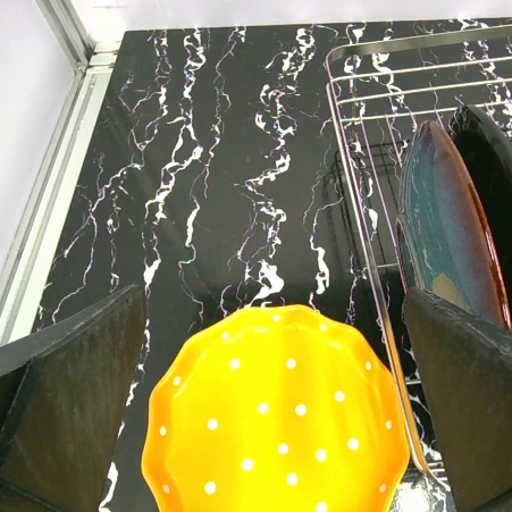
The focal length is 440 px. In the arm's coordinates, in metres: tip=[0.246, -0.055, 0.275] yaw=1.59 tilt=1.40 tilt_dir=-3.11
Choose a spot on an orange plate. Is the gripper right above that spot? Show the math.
Orange plate: at (276, 414)
Where the gripper would land: (298, 414)
Error right in the image ≈ -0.017 m
Error up in the image ≈ 0.000 m
Image right, in the arm's axes = (cos(yaw), sin(yaw)) = (cos(1.59), sin(1.59)) = (-0.019, 1.000)
Image up, in the arm's axes = (-sin(yaw), cos(yaw)) = (-1.000, -0.019)
Move = error right * image right + error up * image up = -0.017 * (-0.019, 1.000) + 0.000 * (-1.000, -0.019) = (0.000, -0.017) m
Target = tip + move = (0.246, -0.055) + (0.000, -0.017) = (0.246, -0.072) m
Distance to move = sqrt(0.000^2 + (-0.017)^2) = 0.017 m
Lined up (within 0.02 m)? 0.017 < 0.02, so yes
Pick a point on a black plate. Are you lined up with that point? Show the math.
Black plate: at (488, 154)
Where the gripper would land: (298, 414)
Error right in the image ≈ 0.105 m
Error up in the image ≈ 0.096 m
Image right, in the arm's axes = (cos(yaw), sin(yaw)) = (cos(1.59), sin(1.59)) = (-0.019, 1.000)
Image up, in the arm's axes = (-sin(yaw), cos(yaw)) = (-1.000, -0.019)
Move = error right * image right + error up * image up = 0.105 * (-0.019, 1.000) + 0.096 * (-1.000, -0.019) = (-0.098, 0.103) m
Target = tip + move = (0.246, -0.055) + (-0.098, 0.103) = (0.148, 0.048) m
Distance to move = sqrt((-0.098)^2 + 0.103^2) = 0.142 m
Lined up (within 0.02 m)? 0.142 >= 0.02, so no
